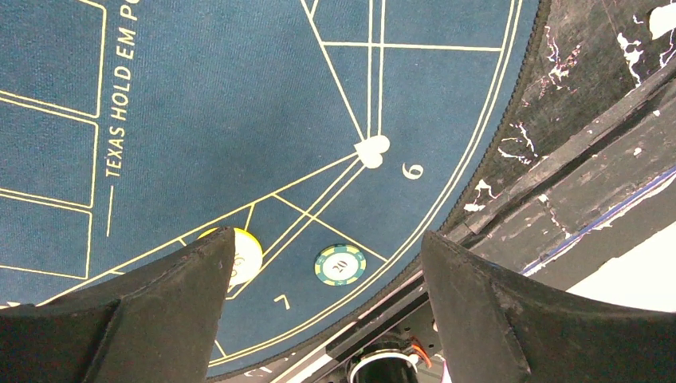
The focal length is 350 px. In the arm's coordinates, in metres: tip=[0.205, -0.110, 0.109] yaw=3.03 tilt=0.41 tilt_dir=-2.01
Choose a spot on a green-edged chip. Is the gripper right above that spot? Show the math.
Green-edged chip: pixel (341, 261)
Spot straight below the gripper: (309, 158)
Gap right in the picture ≈ 0.023 m
Gap up in the picture ≈ -0.087 m
Picture right, in the arm's axes = (cos(yaw), sin(yaw)) = (cos(3.03), sin(3.03)) = (-0.994, 0.111)
Picture up, in the arm's axes = (-sin(yaw), cos(yaw)) = (-0.111, -0.994)
Move = gap right * picture right + gap up * picture up = 0.023 * (-0.994, 0.111) + (-0.087) * (-0.111, -0.994) = (-0.013, 0.089) m
Target = tip + move = (0.205, -0.110) + (-0.013, 0.089) = (0.192, -0.021) m
Length of the move = sqrt((-0.013)^2 + 0.089^2) = 0.090 m
Lined up (within 0.02 m)? 0.090 >= 0.02, so no
